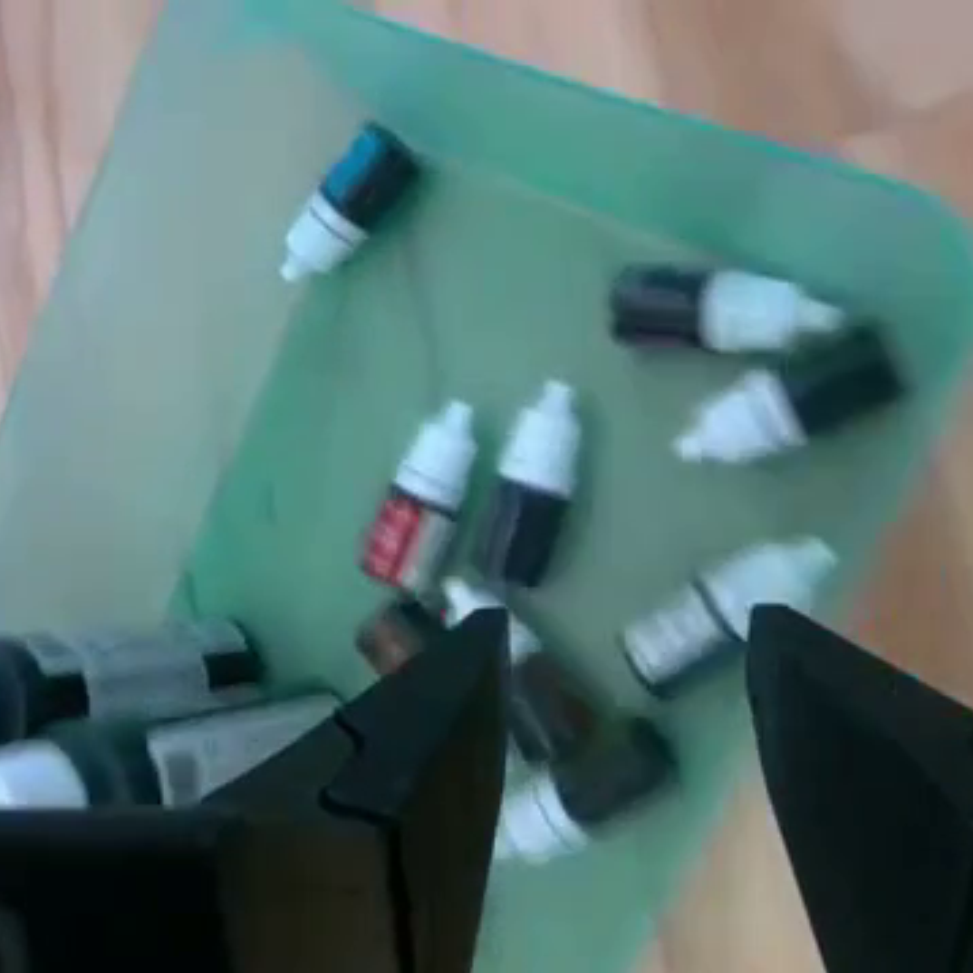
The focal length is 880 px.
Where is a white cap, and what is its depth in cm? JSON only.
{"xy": [20, 775], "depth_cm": 16.1}
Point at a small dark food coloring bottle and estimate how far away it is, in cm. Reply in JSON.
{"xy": [370, 175], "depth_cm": 23.0}
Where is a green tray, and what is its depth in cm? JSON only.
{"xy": [226, 395], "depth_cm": 25.8}
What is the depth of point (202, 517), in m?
0.267
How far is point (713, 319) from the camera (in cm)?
19.1
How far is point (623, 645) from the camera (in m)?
0.211
